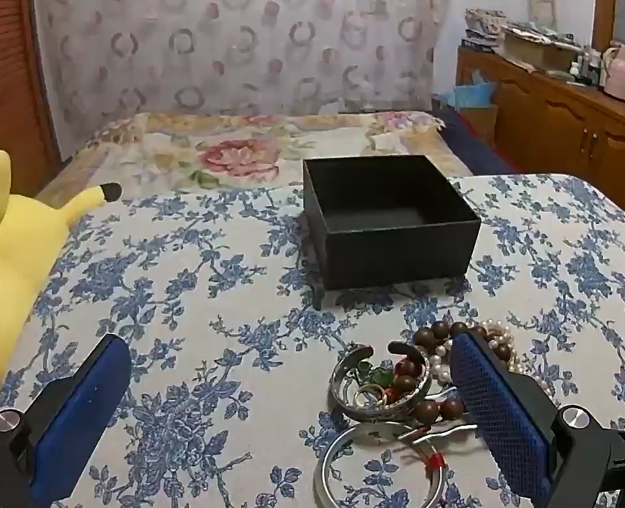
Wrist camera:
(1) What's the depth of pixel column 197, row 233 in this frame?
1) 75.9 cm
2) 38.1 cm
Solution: 2
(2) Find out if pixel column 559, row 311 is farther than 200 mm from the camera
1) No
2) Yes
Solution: 2
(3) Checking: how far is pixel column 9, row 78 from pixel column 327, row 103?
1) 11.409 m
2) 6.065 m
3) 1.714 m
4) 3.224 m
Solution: 3
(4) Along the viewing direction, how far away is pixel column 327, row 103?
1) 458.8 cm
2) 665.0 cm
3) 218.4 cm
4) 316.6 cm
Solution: 3
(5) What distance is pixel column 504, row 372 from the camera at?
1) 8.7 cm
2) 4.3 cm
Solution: 1
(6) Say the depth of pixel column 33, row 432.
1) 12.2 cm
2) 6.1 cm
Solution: 2
